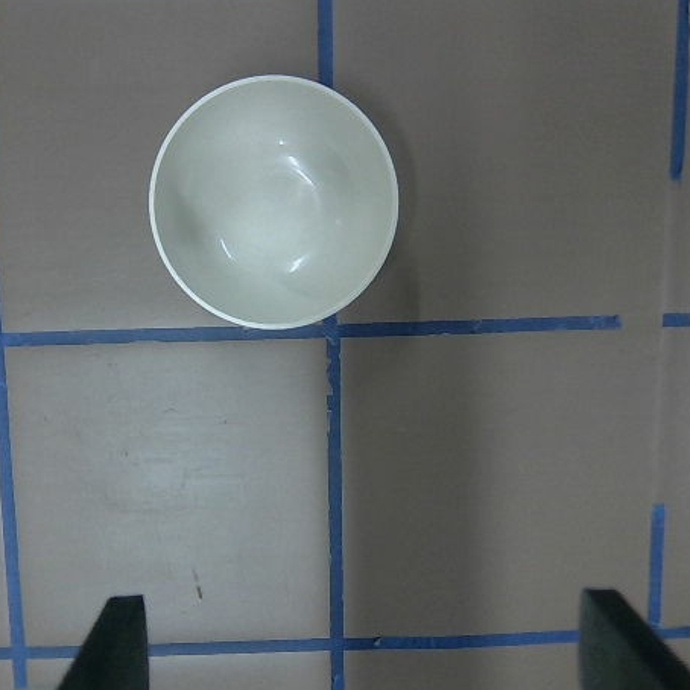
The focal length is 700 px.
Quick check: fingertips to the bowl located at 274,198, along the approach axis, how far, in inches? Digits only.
13.7
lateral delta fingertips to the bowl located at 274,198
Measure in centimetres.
left 3.5
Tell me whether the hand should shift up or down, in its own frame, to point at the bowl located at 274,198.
up
